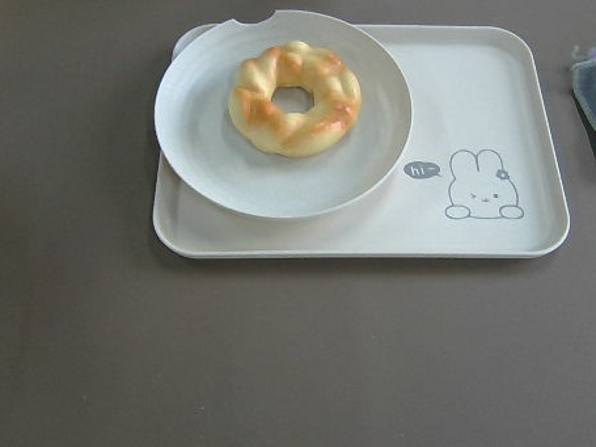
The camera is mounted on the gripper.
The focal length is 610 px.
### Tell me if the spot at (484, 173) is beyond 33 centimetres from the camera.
yes

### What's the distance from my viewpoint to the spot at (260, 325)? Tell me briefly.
Relative to the camera, the spot at (260, 325) sits at a depth of 42.0 centimetres.

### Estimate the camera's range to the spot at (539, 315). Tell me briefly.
In this image, the depth of the spot at (539, 315) is roughly 42.1 centimetres.

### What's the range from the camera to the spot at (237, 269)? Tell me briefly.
The camera is separated from the spot at (237, 269) by 44.0 centimetres.

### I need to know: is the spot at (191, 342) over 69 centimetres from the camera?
no

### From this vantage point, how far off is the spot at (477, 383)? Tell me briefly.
Seen from the camera, the spot at (477, 383) lies at a depth of 39.9 centimetres.

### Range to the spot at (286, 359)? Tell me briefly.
Seen from the camera, the spot at (286, 359) lies at a depth of 40.8 centimetres.

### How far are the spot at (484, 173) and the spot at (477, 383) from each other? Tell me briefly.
The Euclidean distance from the spot at (484, 173) to the spot at (477, 383) measures 16.8 centimetres.

